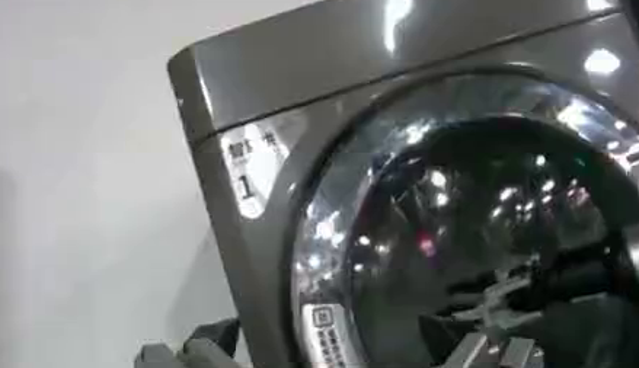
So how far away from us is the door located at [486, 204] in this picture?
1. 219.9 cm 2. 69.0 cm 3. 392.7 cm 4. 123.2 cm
2. 69.0 cm
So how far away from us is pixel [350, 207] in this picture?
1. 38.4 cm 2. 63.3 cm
2. 63.3 cm
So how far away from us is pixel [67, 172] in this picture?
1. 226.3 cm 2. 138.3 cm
2. 138.3 cm
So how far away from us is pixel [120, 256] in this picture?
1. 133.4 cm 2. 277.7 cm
1. 133.4 cm
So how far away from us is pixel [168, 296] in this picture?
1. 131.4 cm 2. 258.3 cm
1. 131.4 cm
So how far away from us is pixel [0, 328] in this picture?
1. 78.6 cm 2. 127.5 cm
2. 127.5 cm
